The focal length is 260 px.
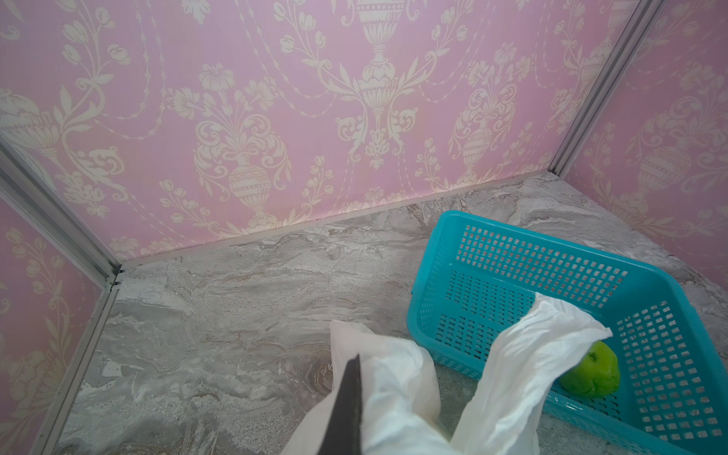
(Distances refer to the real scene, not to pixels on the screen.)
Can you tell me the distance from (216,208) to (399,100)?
1.478ft

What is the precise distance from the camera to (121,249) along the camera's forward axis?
0.556m

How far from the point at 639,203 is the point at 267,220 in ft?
3.090

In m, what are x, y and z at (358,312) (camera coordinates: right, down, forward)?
(-0.011, 0.143, 0.474)

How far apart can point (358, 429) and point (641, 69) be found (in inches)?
37.03

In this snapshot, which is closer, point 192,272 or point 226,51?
point 226,51

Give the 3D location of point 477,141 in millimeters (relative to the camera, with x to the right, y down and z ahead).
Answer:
(298, -212, 681)

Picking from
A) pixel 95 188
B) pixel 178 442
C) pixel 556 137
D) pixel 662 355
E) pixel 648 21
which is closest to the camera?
pixel 178 442

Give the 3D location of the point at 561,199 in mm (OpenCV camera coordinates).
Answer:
(539, -72, 711)

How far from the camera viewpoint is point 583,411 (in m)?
0.297

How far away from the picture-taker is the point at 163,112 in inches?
16.85

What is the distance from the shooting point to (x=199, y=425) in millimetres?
358

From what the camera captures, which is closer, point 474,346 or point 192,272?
point 474,346

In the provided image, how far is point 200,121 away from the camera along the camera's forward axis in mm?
453

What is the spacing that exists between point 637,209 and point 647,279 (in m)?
0.392

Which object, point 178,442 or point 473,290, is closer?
point 178,442

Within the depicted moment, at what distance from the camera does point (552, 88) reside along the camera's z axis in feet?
2.128

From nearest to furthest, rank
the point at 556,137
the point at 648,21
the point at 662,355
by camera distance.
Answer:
the point at 662,355 < the point at 648,21 < the point at 556,137

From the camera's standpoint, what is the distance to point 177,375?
39.9cm

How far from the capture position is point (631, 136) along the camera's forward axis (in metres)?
0.655

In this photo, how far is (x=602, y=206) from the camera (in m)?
0.752

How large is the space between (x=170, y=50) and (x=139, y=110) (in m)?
0.108

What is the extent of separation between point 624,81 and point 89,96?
110.3 cm
